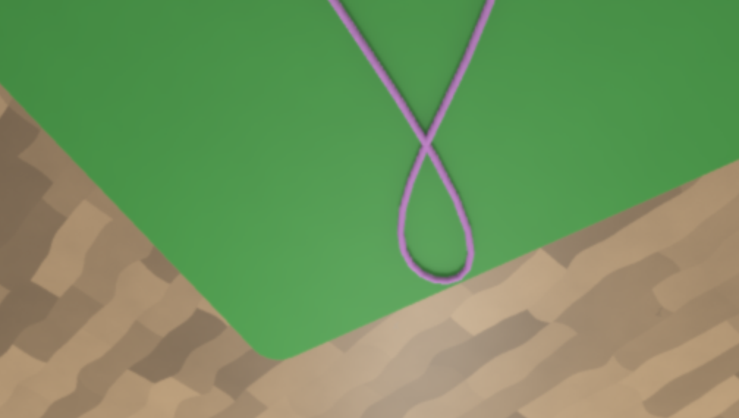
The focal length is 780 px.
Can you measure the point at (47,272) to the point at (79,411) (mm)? 105
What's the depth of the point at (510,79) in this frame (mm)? 327
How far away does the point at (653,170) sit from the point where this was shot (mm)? 346
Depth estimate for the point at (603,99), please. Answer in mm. 329
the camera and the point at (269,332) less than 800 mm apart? Yes.
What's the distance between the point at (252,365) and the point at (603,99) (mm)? 235
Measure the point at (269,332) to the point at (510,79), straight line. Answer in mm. 188
